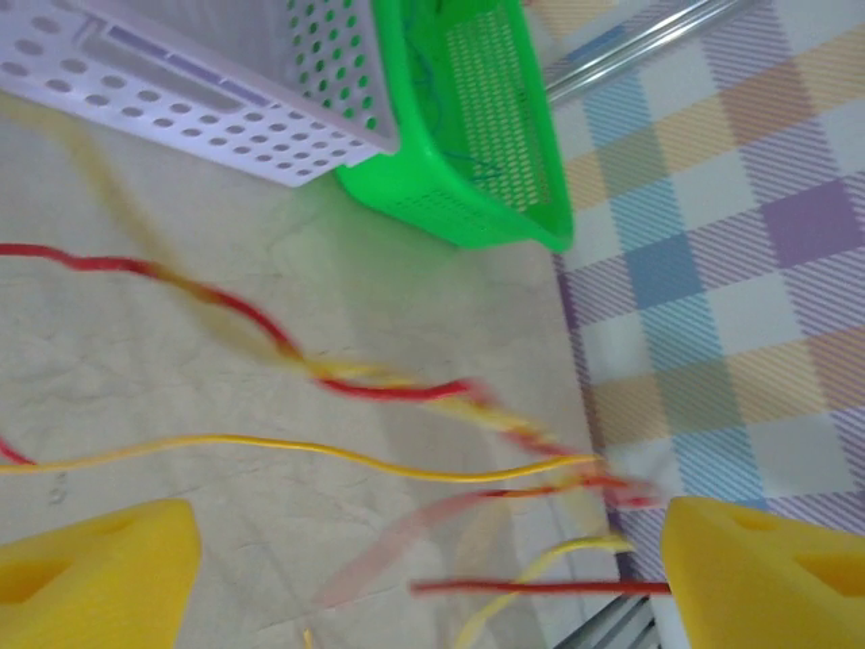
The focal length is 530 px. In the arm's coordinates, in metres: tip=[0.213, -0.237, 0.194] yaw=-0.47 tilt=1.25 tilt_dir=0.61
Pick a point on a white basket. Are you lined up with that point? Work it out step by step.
White basket: at (268, 88)
Where the gripper would land if lowered straight down: (8, 583)
Gap right in the image ≈ -0.001 m
Gap up in the image ≈ 0.190 m
Image right, in the arm's axes = (cos(yaw), sin(yaw)) = (cos(-0.47), sin(-0.47)) = (0.892, -0.453)
Image up, in the arm's axes = (-sin(yaw), cos(yaw)) = (0.453, 0.892)
Move = gap right * image right + gap up * image up = -0.001 * (0.892, -0.453) + 0.190 * (0.453, 0.892) = (0.085, 0.170) m
Goal = tip + move = (0.213, -0.237) + (0.085, 0.170) = (0.298, -0.067) m
Length of the move = sqrt(0.085^2 + 0.170^2) = 0.190 m
Lined up (within 0.02 m)? 0.190 >= 0.02, so no
